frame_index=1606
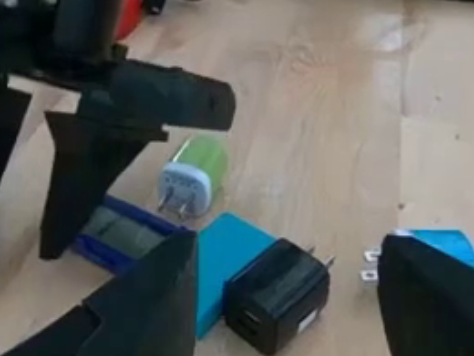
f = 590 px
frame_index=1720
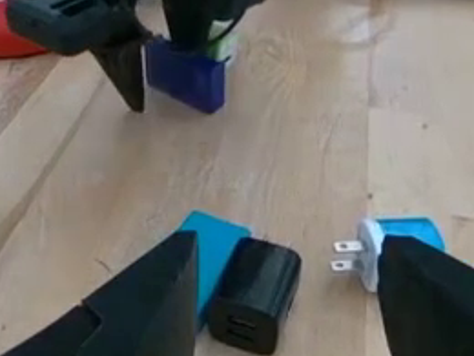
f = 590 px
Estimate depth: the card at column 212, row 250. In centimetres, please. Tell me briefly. The camera is 28.5 centimetres from the card at column 212, row 250.
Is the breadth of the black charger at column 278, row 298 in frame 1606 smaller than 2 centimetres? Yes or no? no
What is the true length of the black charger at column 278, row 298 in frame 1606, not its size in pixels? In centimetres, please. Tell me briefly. 4.9 centimetres end to end.
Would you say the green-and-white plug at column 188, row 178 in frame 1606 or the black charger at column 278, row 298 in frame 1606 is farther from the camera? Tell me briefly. Farther: the green-and-white plug
